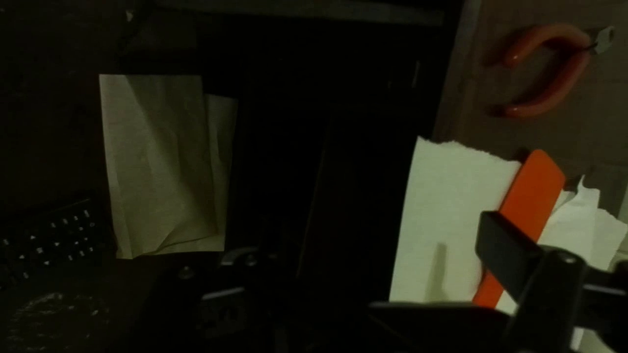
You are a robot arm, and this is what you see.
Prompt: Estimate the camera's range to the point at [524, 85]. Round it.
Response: 8 inches.

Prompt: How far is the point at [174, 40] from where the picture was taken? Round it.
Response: 13 inches.

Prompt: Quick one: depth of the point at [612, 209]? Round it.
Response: 13 inches.

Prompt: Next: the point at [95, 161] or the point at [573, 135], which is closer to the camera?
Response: The point at [573, 135].

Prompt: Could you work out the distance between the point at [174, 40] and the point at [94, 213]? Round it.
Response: 7 inches.

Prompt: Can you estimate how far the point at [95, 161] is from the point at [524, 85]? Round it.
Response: 13 inches.

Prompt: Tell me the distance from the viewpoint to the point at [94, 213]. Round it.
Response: 12 inches.

